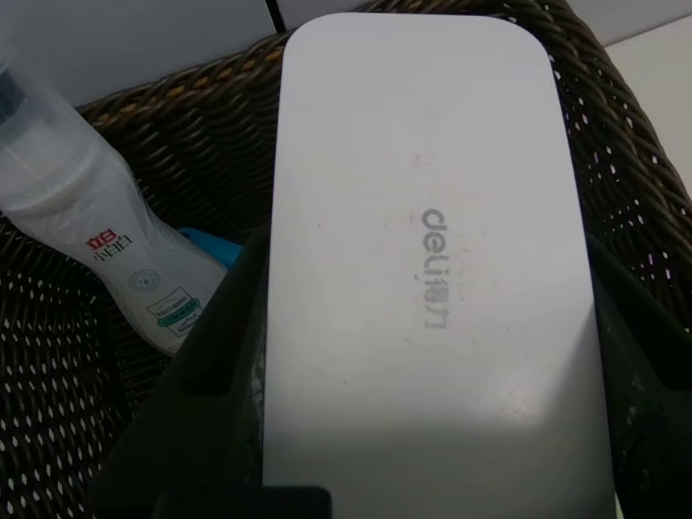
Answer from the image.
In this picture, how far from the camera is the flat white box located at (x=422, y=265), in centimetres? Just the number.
10.0
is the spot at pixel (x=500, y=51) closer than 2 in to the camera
Nope.
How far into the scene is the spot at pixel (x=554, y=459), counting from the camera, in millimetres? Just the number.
90
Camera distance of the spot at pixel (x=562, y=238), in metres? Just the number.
0.103
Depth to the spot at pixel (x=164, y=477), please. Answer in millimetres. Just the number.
71
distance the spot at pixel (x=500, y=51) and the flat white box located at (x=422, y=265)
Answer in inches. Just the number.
2.3
